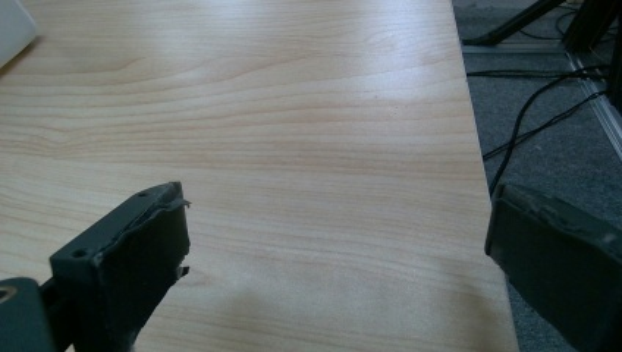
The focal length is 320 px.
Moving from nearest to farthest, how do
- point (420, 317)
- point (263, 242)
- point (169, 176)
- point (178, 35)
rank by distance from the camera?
point (420, 317), point (263, 242), point (169, 176), point (178, 35)

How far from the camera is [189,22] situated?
0.227m

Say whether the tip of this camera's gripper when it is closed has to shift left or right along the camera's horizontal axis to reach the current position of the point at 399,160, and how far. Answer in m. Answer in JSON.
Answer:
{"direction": "right", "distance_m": 0.029}

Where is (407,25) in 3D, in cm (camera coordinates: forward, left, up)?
(19.6, -6.0, 9.2)

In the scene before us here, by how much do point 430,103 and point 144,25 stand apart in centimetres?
21.0

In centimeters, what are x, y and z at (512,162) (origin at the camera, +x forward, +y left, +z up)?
(83.4, -53.2, 3.6)

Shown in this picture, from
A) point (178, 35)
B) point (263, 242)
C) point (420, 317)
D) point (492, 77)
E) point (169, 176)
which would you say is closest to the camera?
point (420, 317)

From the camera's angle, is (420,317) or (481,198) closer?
(420,317)

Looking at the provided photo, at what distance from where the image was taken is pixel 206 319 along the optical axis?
0.105 metres

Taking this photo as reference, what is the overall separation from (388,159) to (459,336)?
70 millimetres

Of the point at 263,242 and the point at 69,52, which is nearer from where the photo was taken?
the point at 263,242

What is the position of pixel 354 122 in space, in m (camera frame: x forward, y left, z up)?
(0.151, -0.021, 0.025)

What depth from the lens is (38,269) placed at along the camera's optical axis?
0.403 feet

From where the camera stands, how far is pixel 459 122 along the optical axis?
0.473 feet

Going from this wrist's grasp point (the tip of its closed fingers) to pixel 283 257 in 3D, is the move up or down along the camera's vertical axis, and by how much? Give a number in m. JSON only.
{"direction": "down", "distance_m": 0.023}

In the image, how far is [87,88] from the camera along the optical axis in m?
0.193

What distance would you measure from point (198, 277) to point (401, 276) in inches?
2.79

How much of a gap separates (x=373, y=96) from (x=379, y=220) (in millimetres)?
71

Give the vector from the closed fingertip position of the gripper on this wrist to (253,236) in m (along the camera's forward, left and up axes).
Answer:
(0.009, 0.031, -0.017)

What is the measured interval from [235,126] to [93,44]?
15.1cm

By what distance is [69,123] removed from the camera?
0.572 ft

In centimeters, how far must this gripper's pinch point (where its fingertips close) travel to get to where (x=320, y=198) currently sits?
1.7

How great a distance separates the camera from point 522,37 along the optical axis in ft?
3.710

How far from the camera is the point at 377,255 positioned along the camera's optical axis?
0.112 metres

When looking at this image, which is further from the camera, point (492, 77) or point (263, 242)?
point (492, 77)

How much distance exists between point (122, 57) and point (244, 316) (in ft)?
0.630

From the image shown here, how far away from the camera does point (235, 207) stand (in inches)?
5.13
